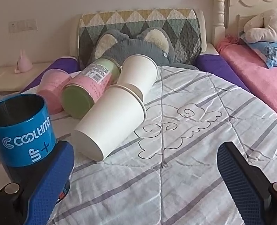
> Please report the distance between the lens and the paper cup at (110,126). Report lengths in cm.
26.0 cm
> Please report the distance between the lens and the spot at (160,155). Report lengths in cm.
27.1 cm
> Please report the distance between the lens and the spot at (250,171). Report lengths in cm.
8.1 cm
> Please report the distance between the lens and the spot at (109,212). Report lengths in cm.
20.2 cm
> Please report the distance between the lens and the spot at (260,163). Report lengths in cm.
23.3 cm
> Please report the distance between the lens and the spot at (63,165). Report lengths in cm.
10.0 cm
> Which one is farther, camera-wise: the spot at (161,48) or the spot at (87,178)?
the spot at (161,48)
